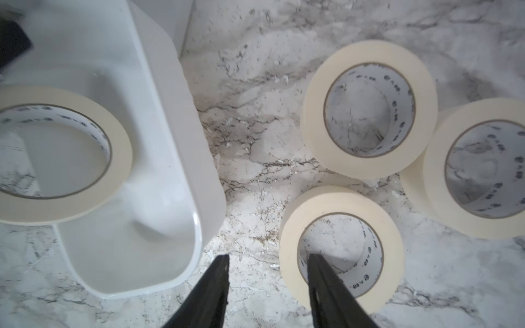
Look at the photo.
Would you say the roll @ (x=378, y=63) is less than 10 centimeters from the gripper's fingertips?
no
